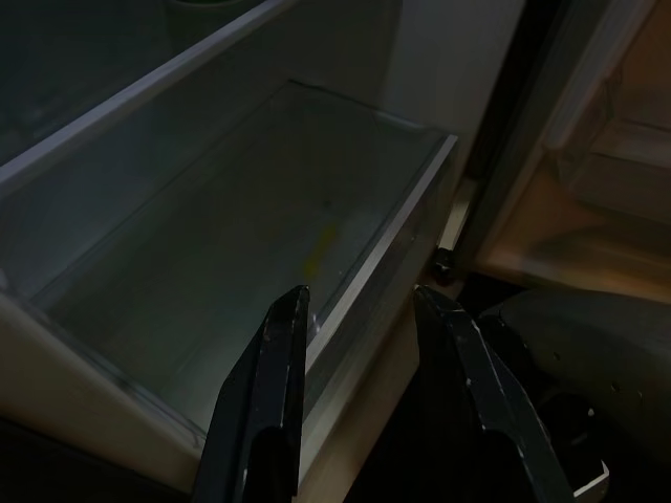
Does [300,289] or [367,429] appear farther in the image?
[367,429]

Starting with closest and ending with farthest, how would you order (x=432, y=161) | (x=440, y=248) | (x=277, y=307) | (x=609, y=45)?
(x=277, y=307) → (x=609, y=45) → (x=432, y=161) → (x=440, y=248)

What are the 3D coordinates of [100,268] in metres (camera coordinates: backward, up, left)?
(-0.461, -0.021, 0.260)

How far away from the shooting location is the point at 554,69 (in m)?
0.404

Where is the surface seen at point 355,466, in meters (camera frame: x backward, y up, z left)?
(-0.608, -0.313, -0.025)

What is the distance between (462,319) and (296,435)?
1.62 inches

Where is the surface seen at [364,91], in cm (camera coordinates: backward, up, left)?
(-54.0, 20.1, -3.3)

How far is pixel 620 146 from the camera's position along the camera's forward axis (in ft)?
1.577

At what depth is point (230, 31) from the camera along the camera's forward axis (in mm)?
284

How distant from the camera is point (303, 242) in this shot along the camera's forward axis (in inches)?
24.46

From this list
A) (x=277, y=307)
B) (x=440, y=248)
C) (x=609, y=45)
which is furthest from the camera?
(x=440, y=248)

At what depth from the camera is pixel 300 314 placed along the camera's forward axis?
0.311 ft

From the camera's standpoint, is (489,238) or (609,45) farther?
(489,238)

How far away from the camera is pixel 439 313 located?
0.307 ft

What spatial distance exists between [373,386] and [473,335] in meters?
0.618

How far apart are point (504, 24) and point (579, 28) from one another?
0.238ft

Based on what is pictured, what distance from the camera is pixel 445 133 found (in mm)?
539

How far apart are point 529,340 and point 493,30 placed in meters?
0.307

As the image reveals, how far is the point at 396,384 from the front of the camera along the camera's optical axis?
2.215ft

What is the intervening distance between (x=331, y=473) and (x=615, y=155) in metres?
0.555

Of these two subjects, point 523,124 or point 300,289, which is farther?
point 523,124

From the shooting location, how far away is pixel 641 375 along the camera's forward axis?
0.263 meters

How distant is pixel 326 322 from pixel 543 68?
0.318 m
